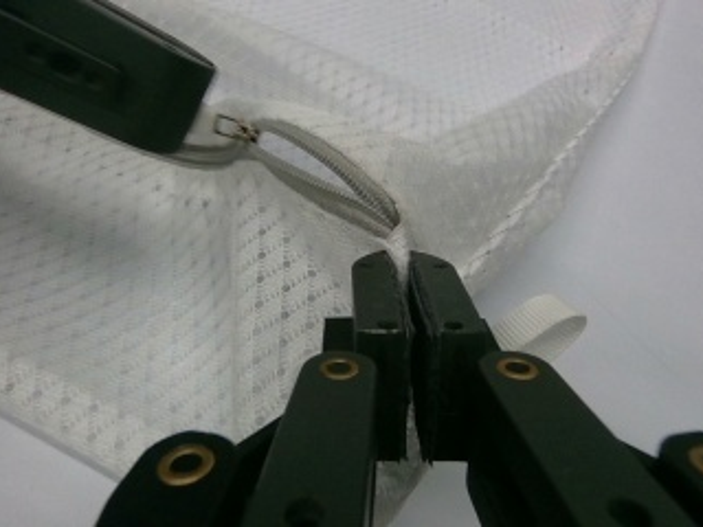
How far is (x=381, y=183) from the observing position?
5.03 inches

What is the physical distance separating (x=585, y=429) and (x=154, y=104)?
10.2cm

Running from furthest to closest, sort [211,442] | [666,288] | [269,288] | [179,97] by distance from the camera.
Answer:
[666,288] > [269,288] > [179,97] > [211,442]

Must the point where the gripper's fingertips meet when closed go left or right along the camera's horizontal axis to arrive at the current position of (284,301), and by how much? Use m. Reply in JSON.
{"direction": "left", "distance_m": 0.028}

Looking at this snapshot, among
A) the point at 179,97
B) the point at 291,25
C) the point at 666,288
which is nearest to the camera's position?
the point at 179,97

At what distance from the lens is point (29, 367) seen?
0.129 meters

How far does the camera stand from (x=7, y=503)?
0.111 m

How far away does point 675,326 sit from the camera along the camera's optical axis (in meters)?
0.170

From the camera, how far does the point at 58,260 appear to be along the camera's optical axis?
0.486 feet

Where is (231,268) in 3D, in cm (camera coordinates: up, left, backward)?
(-0.2, 3.5, -14.2)

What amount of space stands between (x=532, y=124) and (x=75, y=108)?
0.555ft

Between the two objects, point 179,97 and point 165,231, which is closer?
point 179,97

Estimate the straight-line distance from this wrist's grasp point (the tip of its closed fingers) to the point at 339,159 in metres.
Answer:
0.039

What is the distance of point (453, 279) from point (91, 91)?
8.5 centimetres

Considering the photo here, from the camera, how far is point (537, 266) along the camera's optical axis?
0.571 feet

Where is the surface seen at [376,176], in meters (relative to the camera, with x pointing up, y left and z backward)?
(0.023, -0.007, -0.128)

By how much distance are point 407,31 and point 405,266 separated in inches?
7.03

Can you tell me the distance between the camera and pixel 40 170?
0.538ft

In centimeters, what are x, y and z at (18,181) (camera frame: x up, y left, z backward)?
(2.8, 11.2, -16.0)

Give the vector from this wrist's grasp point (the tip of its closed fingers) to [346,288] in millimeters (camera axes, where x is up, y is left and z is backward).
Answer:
(-1, 12, -20)

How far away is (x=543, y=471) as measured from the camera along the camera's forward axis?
0.050m

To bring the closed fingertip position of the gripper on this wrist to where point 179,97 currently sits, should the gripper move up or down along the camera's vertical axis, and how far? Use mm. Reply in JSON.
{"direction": "up", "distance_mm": 43}

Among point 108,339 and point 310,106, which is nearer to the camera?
point 108,339

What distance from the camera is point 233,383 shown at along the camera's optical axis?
0.118 m

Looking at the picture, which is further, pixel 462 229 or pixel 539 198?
pixel 539 198

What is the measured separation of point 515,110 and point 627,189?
0.060 metres

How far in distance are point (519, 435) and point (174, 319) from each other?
0.371 feet
